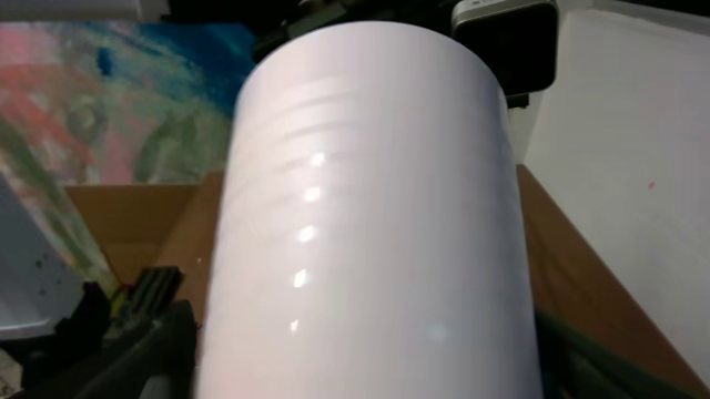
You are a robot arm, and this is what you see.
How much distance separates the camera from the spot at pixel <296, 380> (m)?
I'd say 0.055 meters.
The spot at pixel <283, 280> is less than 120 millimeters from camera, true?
yes
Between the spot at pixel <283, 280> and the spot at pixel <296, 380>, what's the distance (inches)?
approx 0.6 inches
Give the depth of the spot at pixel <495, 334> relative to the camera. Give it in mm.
Depth: 62 millimeters.
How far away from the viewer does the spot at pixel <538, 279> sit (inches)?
Maybe 23.6 inches.
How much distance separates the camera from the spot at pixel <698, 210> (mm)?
It's roughly 459 millimeters from the lens.
